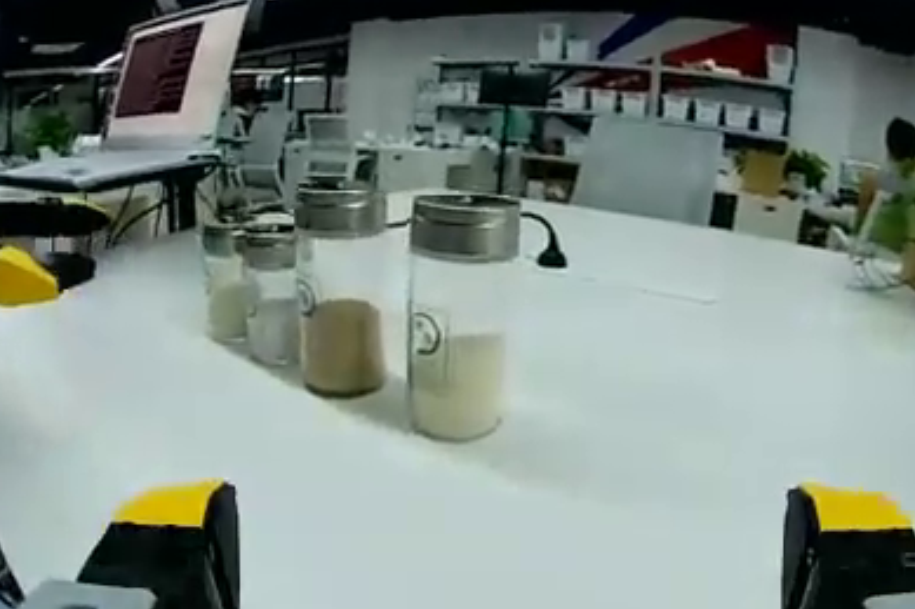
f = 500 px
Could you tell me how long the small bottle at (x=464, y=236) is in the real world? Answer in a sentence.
The estimate for the length of the small bottle at (x=464, y=236) is 12.8 centimetres.

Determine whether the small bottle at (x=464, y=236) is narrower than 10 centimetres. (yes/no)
yes

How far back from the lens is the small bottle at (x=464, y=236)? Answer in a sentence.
From where the picture was taken, the small bottle at (x=464, y=236) is about 23.2 centimetres away.

